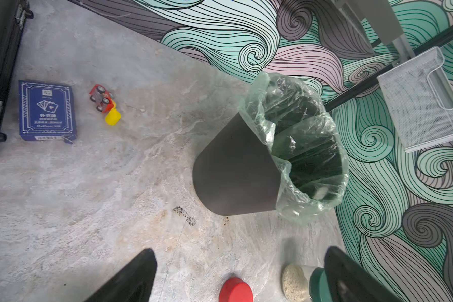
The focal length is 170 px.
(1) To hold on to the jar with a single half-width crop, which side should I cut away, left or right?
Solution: left
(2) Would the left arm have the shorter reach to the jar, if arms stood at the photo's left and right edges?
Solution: no
